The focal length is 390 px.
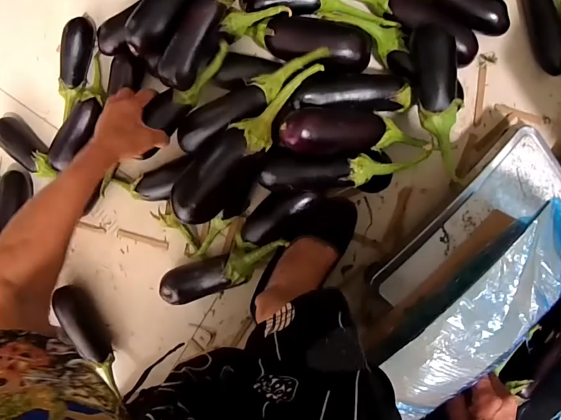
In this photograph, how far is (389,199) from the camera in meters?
0.589

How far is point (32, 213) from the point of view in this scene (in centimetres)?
32.9

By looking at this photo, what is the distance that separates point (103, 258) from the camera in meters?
0.654

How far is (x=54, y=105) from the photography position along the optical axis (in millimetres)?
599

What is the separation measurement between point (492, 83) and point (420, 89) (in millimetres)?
190

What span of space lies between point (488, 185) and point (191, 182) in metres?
0.405

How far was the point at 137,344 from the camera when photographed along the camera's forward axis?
71.2cm

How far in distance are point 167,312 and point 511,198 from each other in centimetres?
60.1

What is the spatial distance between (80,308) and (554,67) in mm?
919

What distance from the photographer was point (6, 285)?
275 millimetres

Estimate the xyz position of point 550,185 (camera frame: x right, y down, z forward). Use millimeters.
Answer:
(397, -26, 471)

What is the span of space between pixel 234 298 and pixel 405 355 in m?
0.393

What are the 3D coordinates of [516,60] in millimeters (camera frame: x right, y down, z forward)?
(392, -234, 517)

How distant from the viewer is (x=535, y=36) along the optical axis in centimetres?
48.1

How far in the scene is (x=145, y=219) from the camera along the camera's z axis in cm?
63.1

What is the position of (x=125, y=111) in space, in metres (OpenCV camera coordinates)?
(-0.195, -0.122, 0.453)

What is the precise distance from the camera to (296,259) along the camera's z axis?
57.0 centimetres

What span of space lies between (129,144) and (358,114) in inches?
11.48
